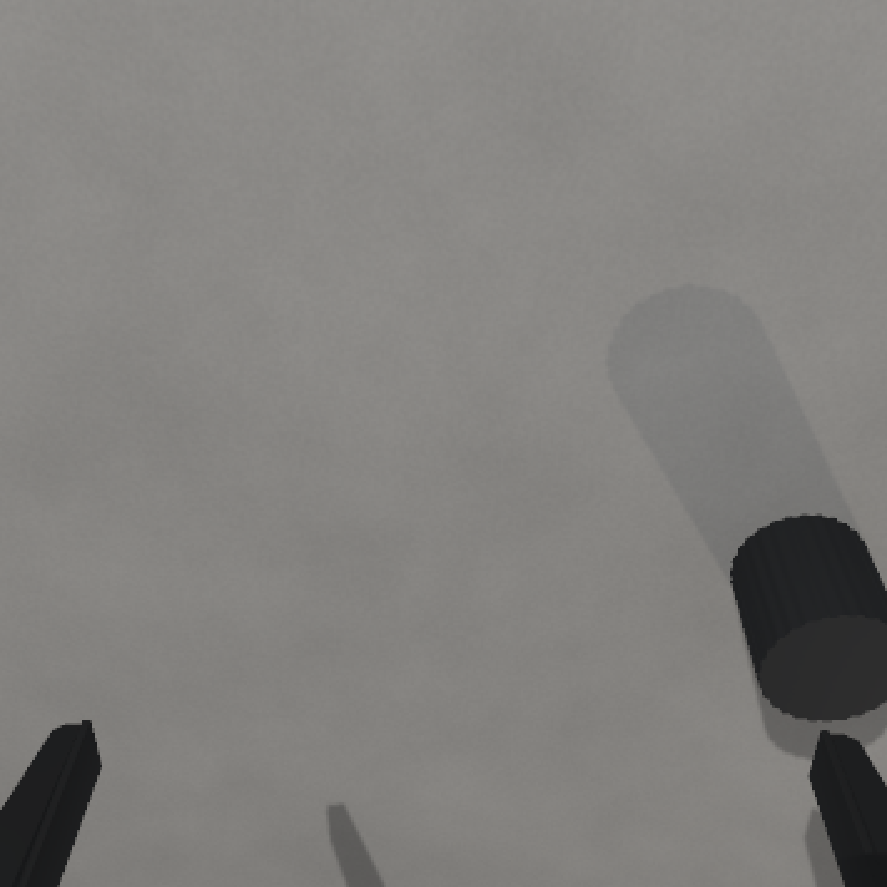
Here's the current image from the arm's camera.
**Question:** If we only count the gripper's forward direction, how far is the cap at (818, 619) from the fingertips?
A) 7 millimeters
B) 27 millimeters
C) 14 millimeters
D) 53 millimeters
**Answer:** B

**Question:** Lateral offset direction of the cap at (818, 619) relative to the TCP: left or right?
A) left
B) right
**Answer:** B

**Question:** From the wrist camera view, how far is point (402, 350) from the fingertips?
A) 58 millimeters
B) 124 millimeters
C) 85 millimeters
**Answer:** A

